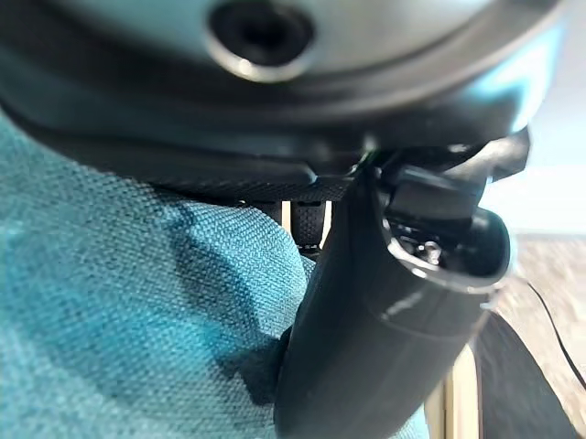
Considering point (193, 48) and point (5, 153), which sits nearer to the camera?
point (193, 48)

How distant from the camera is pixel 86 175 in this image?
0.073m

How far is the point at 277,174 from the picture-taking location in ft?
0.213

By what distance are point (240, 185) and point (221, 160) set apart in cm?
1.4

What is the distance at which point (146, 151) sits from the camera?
0.190 feet

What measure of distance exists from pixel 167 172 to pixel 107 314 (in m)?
0.040

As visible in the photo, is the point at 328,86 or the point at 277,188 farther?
the point at 277,188

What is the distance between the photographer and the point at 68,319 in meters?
0.065

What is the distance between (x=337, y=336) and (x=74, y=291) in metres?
0.065

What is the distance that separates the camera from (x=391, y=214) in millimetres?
68

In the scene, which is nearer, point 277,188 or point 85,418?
point 85,418

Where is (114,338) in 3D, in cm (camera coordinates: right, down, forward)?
(-4.8, 2.7, 6.9)

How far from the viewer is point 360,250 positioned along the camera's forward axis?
0.063 m

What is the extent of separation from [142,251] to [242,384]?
4.4 cm

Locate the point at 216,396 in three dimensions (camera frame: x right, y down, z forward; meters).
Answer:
(-0.022, 0.041, 0.069)

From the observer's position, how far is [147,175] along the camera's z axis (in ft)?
0.210

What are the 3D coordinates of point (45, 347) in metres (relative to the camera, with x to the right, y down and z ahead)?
(-0.058, 0.026, 0.061)

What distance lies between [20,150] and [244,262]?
0.201 ft

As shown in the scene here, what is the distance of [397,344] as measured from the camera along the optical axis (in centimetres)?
6.2

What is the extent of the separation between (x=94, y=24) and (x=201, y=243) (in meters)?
0.049

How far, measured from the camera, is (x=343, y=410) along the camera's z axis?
75 millimetres
